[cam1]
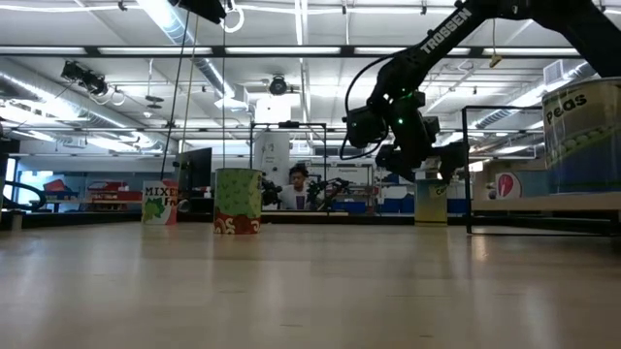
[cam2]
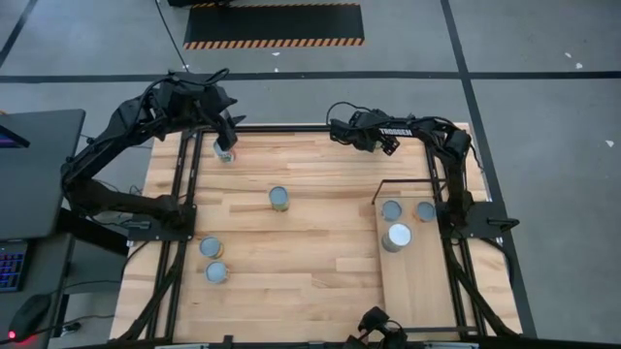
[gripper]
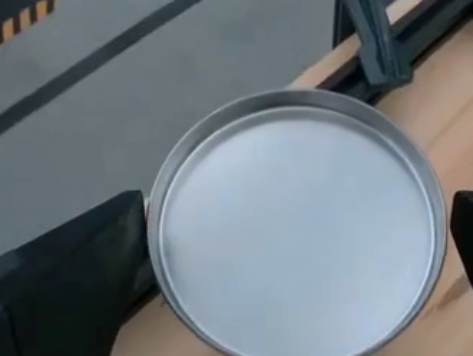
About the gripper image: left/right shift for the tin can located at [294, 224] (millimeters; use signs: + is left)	+3
